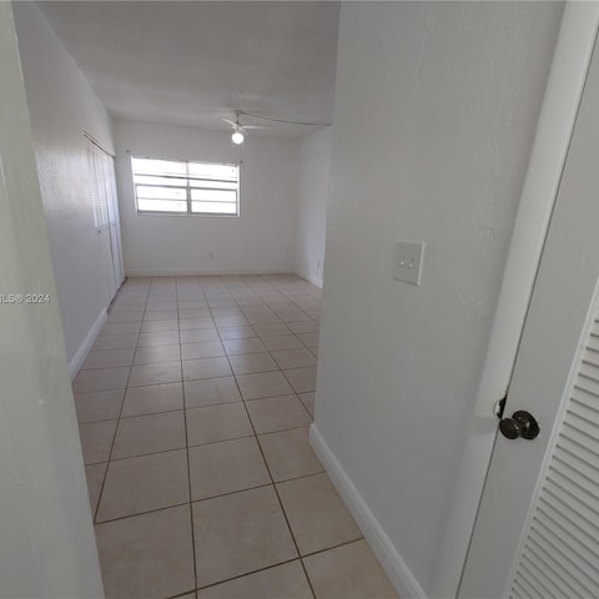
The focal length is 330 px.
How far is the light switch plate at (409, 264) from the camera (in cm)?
99.4
